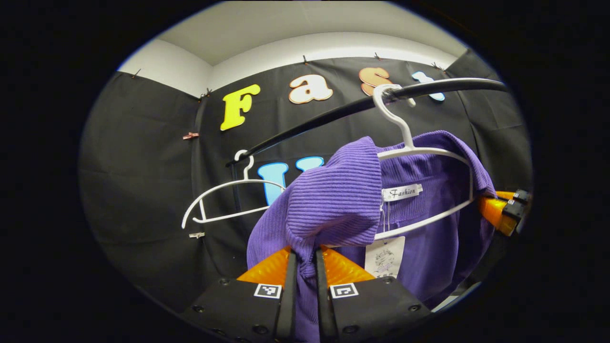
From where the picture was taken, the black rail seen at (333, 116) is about 196 millimetres away.
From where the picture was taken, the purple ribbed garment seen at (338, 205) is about 104 millimetres away.
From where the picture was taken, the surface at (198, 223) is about 799 millimetres away.
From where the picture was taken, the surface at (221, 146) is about 815 millimetres away.
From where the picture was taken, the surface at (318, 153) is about 696 millimetres away.
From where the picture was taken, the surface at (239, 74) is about 883 millimetres away.
